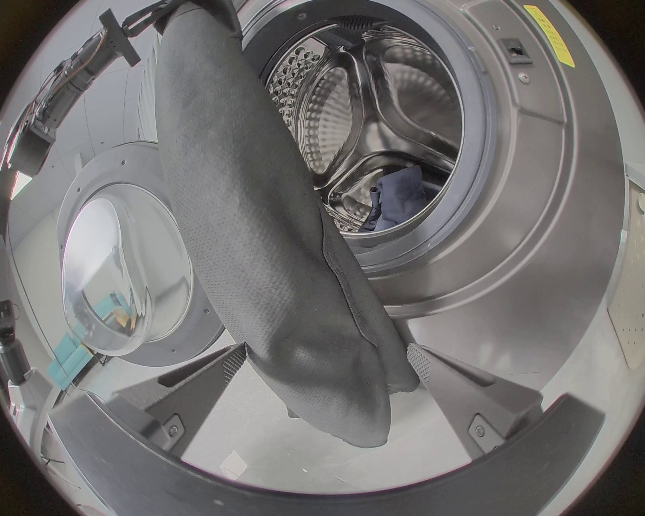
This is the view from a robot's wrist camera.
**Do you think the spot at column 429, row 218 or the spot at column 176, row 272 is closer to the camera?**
the spot at column 429, row 218

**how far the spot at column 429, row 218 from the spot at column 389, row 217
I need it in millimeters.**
148 mm

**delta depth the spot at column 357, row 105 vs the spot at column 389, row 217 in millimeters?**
48 mm

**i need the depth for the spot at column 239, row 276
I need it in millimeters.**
82 mm

